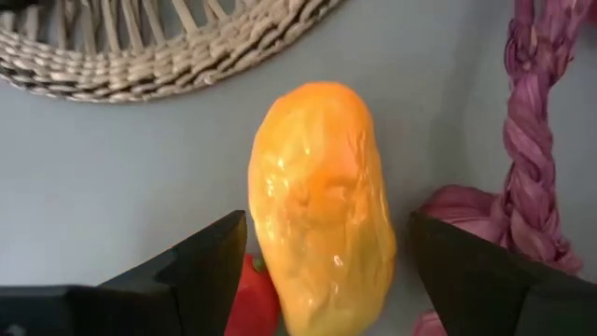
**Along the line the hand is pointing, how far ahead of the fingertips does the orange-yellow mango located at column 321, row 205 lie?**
7 mm

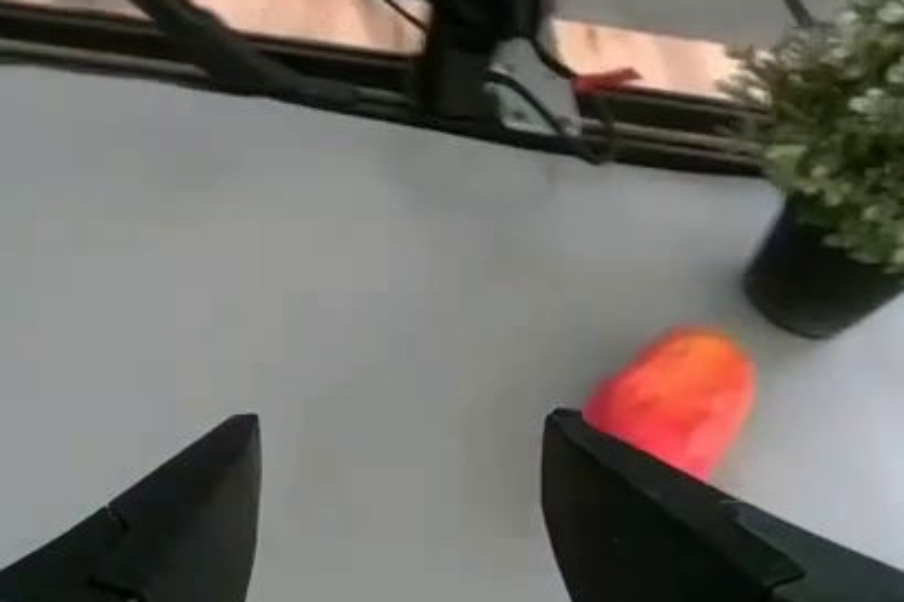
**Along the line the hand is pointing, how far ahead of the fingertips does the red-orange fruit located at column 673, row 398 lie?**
185 mm

